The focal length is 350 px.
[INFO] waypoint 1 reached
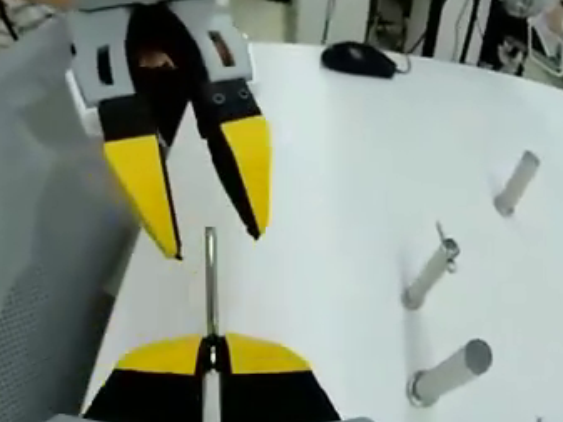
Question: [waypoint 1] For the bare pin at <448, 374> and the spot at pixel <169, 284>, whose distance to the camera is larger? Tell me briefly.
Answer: The spot at pixel <169, 284>.

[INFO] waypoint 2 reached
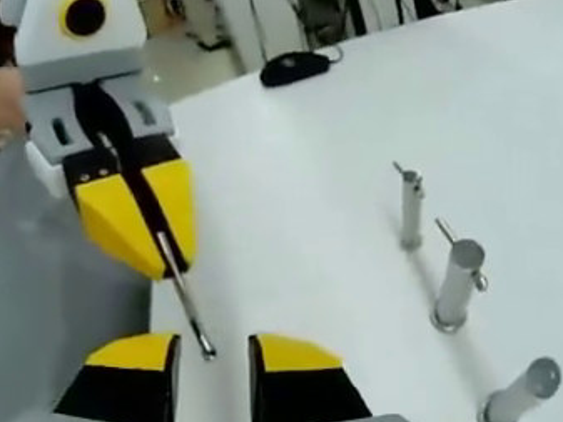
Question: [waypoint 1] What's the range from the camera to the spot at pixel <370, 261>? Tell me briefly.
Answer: 26.1 cm from the camera.

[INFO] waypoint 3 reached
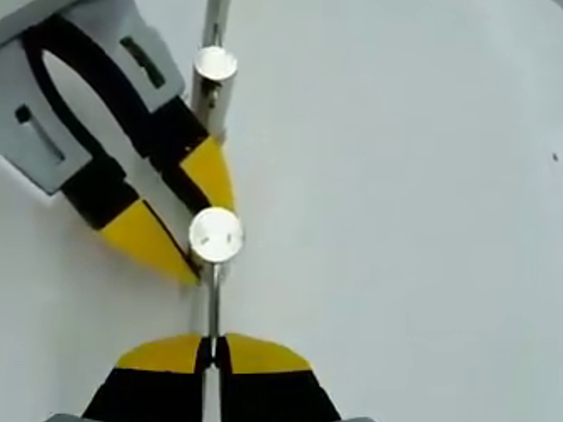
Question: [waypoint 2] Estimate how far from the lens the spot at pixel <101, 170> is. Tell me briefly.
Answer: It's about 13.1 cm away.

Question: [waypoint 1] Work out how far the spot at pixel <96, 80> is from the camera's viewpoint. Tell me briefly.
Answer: It's about 12.5 cm away.

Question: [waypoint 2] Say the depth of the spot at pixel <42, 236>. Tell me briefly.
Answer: It's 25.6 cm away.

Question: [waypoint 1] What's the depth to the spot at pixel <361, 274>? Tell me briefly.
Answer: 25.2 cm, roughly.

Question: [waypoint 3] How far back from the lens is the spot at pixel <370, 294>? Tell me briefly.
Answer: About 20.0 cm.

